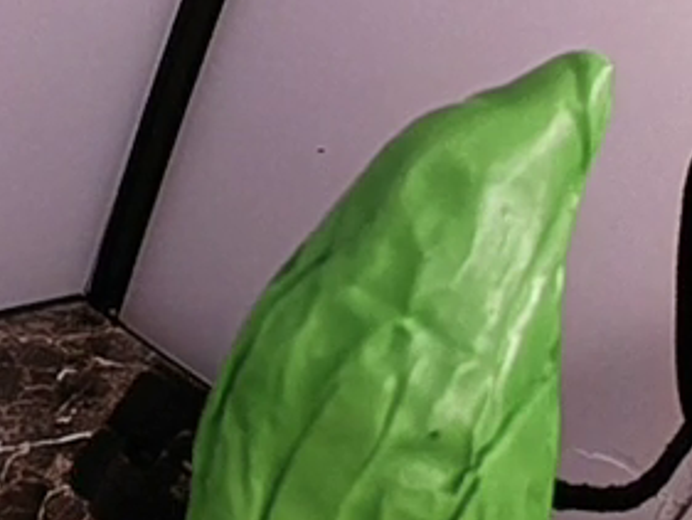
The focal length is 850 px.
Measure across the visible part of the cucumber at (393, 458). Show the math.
True size ≈ 3.4 cm
Endpoints: (199, 430), (553, 482)
Apparent size = √((553 - 199)² + (482 - 430)²) = 358 px
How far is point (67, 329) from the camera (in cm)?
76.3
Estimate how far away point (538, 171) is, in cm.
7.7
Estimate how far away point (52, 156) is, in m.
0.752
